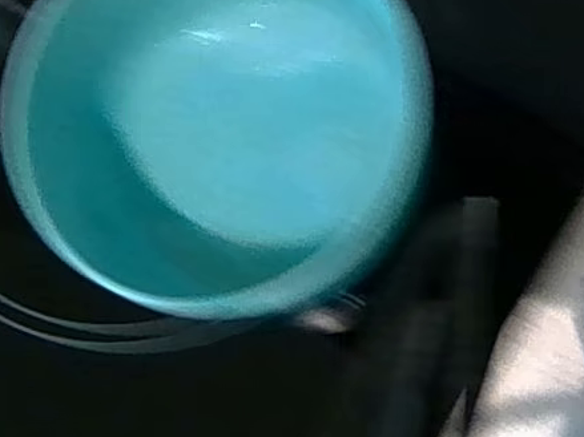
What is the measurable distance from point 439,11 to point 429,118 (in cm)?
3.7

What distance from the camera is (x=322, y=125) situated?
0.906ft

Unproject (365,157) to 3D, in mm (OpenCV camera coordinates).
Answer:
(24, -19, 271)

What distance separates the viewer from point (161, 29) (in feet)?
0.91

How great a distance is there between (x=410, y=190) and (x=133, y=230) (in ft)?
0.27

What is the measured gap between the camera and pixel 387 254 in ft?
0.89

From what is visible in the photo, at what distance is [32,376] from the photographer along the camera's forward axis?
0.29 meters

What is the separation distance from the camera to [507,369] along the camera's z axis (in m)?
0.26

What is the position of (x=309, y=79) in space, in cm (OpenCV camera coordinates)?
(0.7, -4.3, 27.8)

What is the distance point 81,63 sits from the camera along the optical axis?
10.46 inches

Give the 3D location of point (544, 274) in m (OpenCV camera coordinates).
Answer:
(0.079, 0.017, 0.262)

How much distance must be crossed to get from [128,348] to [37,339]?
1.18 inches

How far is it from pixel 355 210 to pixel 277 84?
0.05m

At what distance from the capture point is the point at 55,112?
0.26 metres

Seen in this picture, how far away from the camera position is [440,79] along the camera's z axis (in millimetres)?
281

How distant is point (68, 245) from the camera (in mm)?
241

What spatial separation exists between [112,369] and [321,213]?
85 millimetres

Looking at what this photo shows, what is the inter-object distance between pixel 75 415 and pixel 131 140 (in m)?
0.09
